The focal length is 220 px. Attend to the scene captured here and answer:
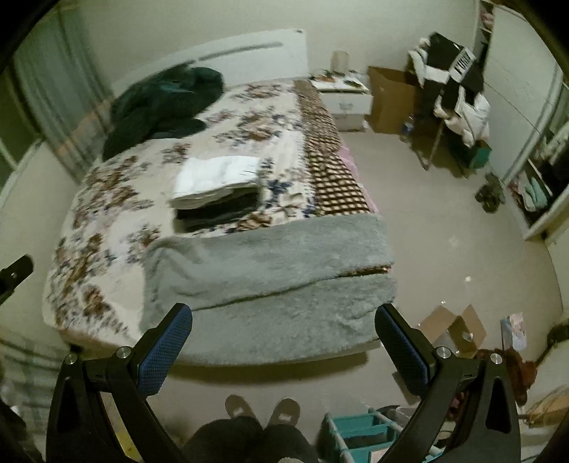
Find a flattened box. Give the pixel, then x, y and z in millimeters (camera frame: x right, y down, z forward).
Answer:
(455,331), at (944, 498, 825)

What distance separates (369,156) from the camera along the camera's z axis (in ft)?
5.486

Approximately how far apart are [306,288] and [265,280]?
0.420 feet

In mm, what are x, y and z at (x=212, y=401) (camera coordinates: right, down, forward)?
(-364, 836, 856)

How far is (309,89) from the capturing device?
1.381m

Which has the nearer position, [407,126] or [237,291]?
[237,291]

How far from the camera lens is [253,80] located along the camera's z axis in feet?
5.078

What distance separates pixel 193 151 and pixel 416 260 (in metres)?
1.477

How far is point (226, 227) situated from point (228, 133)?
0.672m

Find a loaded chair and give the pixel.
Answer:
(452, 100)

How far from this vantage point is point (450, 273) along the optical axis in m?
1.102

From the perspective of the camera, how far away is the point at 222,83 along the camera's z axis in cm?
148.4

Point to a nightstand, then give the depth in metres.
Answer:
(347, 98), 1.452 metres

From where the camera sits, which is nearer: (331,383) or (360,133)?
(331,383)

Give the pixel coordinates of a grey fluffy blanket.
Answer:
(270,271)

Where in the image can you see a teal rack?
(359, 435)

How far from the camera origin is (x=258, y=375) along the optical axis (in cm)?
93.1

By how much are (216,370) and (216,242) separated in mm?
707

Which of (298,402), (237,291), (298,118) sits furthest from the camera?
(298,118)

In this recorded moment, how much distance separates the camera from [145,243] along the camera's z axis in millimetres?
759

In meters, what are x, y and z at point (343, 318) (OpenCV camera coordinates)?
(0.179, 0.232, 0.598)

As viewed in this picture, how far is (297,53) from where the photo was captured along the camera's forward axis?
1364mm
